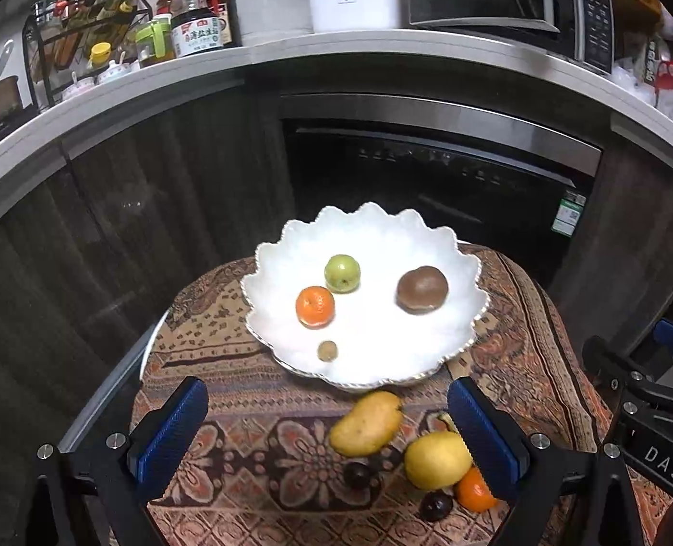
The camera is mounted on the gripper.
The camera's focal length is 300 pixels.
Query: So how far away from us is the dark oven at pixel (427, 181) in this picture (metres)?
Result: 0.500 metres.
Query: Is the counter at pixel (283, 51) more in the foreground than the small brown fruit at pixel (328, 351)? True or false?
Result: False.
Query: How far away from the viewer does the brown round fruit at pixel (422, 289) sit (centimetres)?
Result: 33.8 centimetres.
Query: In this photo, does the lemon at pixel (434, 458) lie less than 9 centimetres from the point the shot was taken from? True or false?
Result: False.
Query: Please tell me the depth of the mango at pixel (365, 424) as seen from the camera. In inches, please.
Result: 9.4 inches.
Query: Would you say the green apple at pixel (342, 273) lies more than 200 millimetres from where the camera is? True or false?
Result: True.
